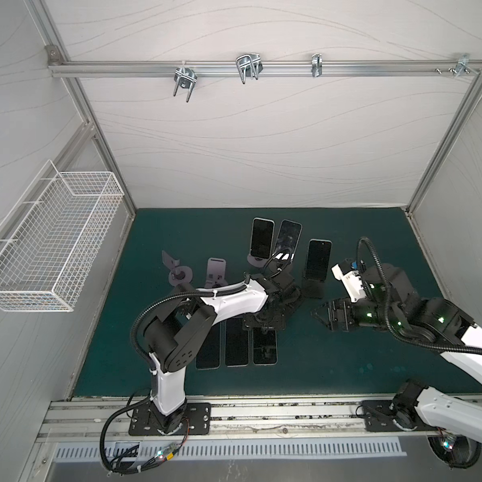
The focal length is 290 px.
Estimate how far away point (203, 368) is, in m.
0.83
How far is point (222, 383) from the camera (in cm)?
83.2
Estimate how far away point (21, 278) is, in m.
0.65
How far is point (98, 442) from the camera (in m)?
0.68
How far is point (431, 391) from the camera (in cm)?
64.6
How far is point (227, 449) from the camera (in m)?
0.71
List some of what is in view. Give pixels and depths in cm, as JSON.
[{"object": "purple phone on front stand", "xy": [236, 340], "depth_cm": 87.0}, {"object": "small metal bracket", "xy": [317, 67], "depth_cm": 80.3}, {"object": "black folding phone stand", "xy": [286, 310], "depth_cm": 91.9}, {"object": "aluminium top cross bar", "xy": [56, 68], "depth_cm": 78.2}, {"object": "white wire basket", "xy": [38, 258], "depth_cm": 68.9}, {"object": "metal bolt bracket", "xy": [462, 64], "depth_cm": 78.2}]
